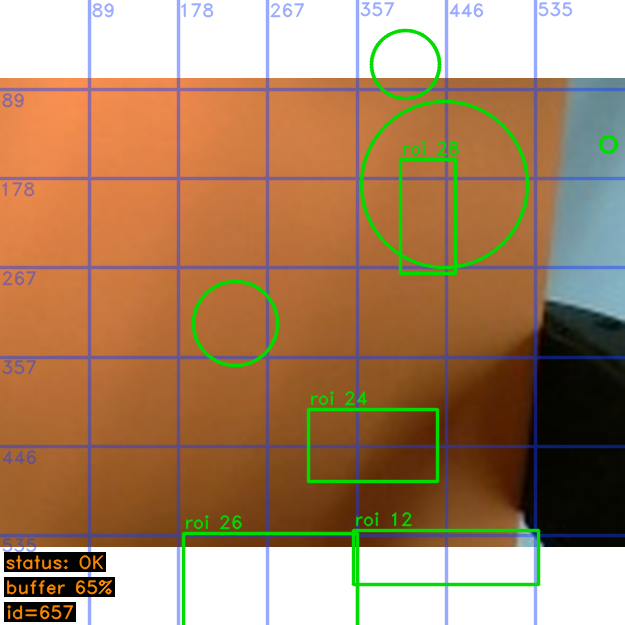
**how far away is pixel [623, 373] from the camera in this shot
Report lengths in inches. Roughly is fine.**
Estimated at 3 inches.

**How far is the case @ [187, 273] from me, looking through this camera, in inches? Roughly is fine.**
Close to 3 inches.

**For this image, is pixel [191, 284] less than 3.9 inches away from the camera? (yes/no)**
yes

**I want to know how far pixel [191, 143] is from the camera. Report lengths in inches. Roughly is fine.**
3 inches from the camera.

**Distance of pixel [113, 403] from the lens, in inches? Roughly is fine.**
About 3 inches.

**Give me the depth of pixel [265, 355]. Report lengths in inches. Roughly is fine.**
I'd say 3 inches.

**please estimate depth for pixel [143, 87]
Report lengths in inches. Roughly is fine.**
Roughly 3 inches.

